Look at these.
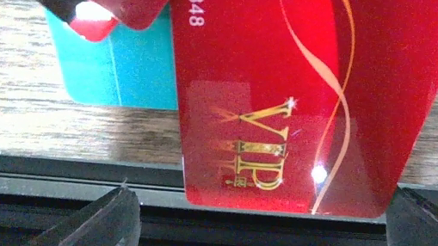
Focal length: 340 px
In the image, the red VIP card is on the right.
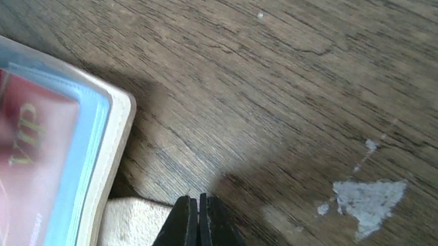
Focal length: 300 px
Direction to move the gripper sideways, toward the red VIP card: left.
